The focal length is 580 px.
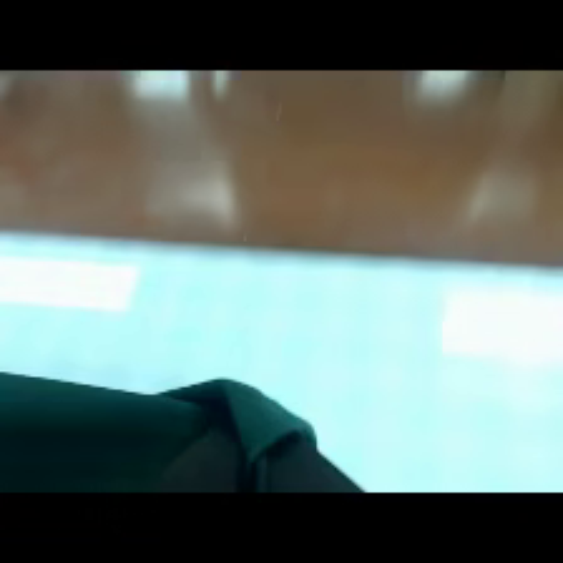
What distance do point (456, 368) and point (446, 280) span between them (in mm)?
133

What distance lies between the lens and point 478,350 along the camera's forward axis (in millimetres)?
704

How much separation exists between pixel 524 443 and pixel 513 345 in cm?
12.6

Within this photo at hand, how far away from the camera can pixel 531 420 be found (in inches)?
25.47

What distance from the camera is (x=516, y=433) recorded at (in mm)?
641

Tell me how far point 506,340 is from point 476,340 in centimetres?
3.5

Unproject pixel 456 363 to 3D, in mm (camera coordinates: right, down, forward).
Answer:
(257, 61, 699)

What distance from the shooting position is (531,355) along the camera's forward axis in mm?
692

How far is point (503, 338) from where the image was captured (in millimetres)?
709

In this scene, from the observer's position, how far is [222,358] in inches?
29.57

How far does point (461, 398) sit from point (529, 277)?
20.6cm

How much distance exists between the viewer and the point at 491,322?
723 millimetres

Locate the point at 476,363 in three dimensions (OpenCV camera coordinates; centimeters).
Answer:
(28.0, 6.1, 69.6)

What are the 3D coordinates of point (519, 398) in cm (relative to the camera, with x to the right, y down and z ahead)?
(31.5, 9.8, 66.4)

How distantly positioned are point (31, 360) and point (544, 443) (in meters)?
0.64

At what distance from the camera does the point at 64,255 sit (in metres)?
0.89

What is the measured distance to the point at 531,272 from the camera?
0.76 m
